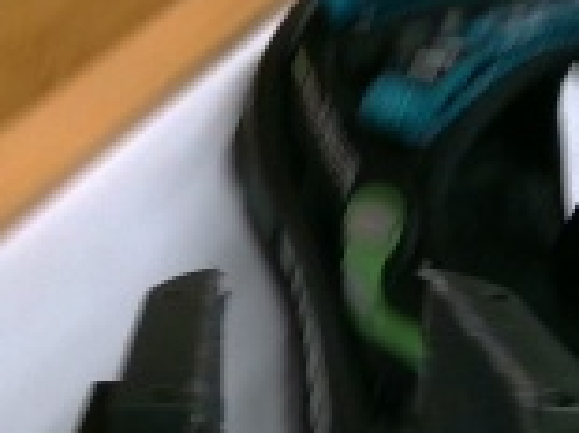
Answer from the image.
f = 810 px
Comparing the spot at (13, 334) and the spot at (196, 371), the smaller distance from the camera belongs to the spot at (196, 371).
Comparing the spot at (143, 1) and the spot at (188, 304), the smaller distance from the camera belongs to the spot at (188, 304).
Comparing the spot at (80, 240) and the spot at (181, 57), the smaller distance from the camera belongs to the spot at (80, 240).
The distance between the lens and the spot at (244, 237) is 0.215 metres.
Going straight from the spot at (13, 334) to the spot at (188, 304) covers 0.109 metres.
